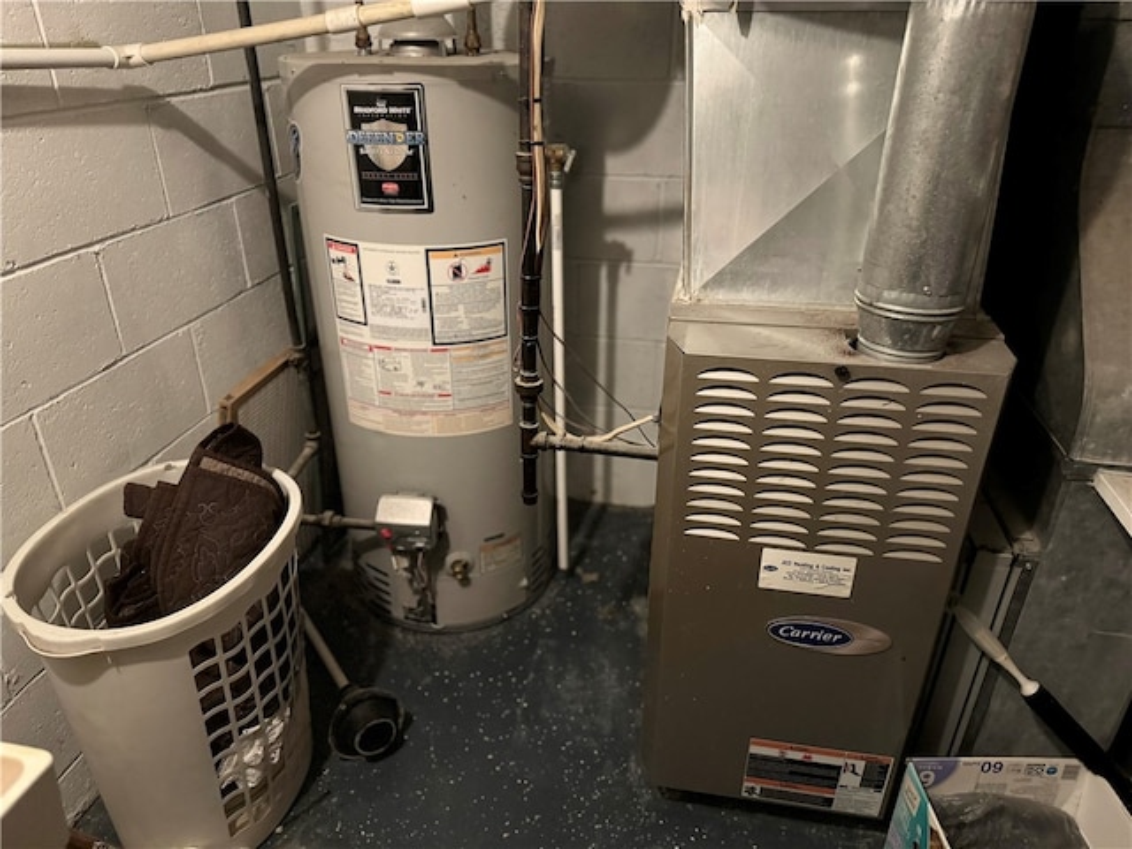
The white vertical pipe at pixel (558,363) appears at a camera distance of 2.9 m.
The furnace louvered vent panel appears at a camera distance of 2.0 m.
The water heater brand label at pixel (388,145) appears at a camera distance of 2.3 m.
